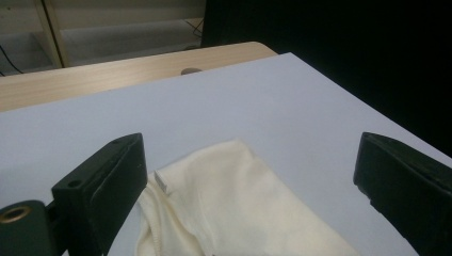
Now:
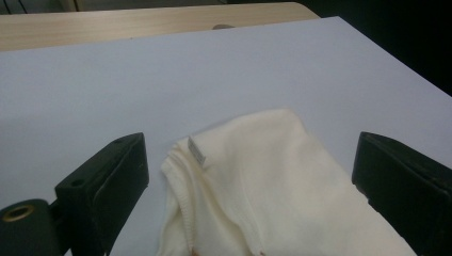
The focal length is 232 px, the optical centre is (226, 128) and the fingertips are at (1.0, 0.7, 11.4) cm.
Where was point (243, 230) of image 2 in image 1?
[199, 240]
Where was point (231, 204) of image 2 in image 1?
[190, 220]
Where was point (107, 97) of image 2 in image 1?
[88, 143]
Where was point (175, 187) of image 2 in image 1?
[146, 211]
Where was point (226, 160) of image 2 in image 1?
[186, 186]
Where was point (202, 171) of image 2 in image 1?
[166, 196]
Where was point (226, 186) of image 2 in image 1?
[186, 206]
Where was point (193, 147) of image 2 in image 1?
[158, 179]
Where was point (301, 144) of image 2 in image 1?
[249, 167]
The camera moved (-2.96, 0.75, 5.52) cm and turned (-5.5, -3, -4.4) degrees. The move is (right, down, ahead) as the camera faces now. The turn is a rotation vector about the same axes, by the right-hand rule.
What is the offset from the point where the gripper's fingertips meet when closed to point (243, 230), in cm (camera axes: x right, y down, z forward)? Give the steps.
In image 1: (199, 240)
Lens distortion: small
Corrected for the turn = (199, 240) rotated by (5.5, 3, 4.4) degrees = (205, 211)
Parallax in x = 205 - 243 = -38 px
Pixels from centre = 205 - 226 = -21 px
Depth = (focal length × move right - pixels from centre × move ahead) / parallax = (232 × (-2.96) - (-21) × 5.52) / (-38) = (-686.72 - (-115.92)) / (-38) = -570.8 / (-38) = 15.0 cm
Right of the camera = (x - centre x) × depth / focal length = (243 - 226) × 15.0 / 232 = 1.1 cm
Down from the camera = (y - centre y) × depth / focal length = (230 - 128) × 15.0 / 232 = 6.6 cm
From the fingertips = (right, down, depth) - fingertips = (1.1, 6.6, 15.0) - (1.0, 0.7, 11.4) = (0.1, 5.9, 3.6) cm
If I closed now, would that point be between the fingertips? no
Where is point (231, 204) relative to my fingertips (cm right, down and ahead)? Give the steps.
In image 1: (190, 220)
Lens distortion: small
Corrected for the turn = (190, 220) rotated by (5.5, 3, 4.4) degrees = (197, 192)
Parallax in x = 197 - 231 = -34 px
Pixels from centre = 197 - 226 = -29 px
Depth = (focal length × move right - pixels from centre × move ahead) / parallax = (232 × (-2.96) - (-29) × 5.52) / (-34) = (-686.72 - (-160.08)) / (-34) = -526.64 / (-34) = 15.5 cm
Right of the camera = (x - centre x) × depth / focal length = (231 - 226) × 15.5 / 232 = 0.3 cm
Down from the camera = (y - centre y) × depth / focal length = (204 - 128) × 15.5 / 232 = 5.1 cm
From the fingertips = (right, down, depth) - fingertips = (0.3, 5.1, 15.5) - (1.0, 0.7, 11.4) = (-0.7, 4.4, 4.1) cm
If I closed now, would that point be between the fingertips? no
